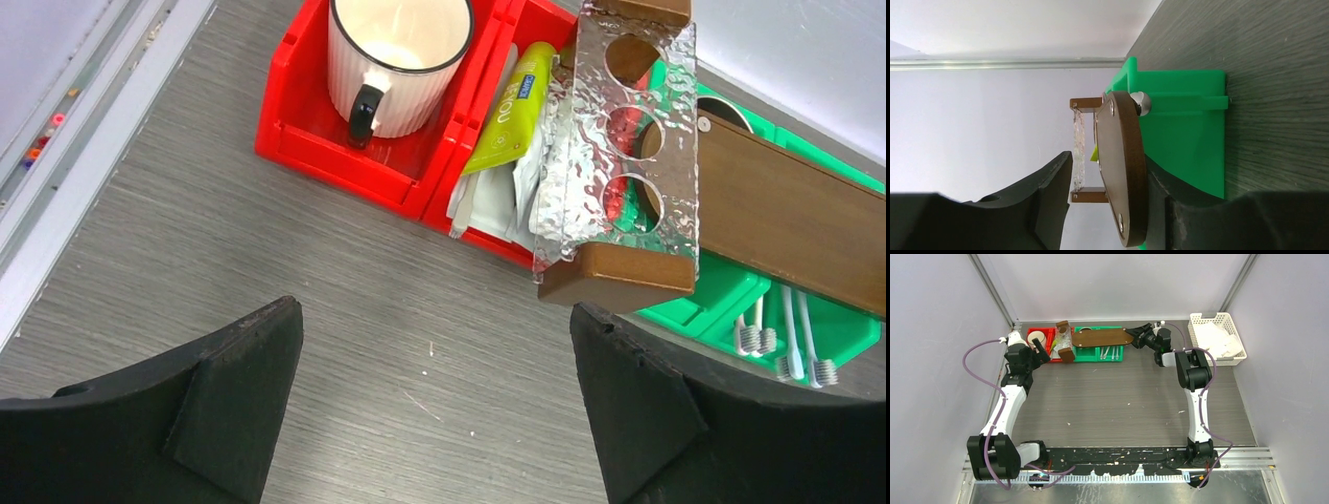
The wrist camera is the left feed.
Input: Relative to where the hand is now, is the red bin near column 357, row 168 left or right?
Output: Left
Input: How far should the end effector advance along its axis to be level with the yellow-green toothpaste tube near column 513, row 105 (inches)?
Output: 7.2 in
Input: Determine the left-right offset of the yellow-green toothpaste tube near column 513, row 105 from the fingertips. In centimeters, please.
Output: Right 4.8 cm
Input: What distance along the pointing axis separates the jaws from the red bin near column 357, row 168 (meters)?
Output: 0.155 m
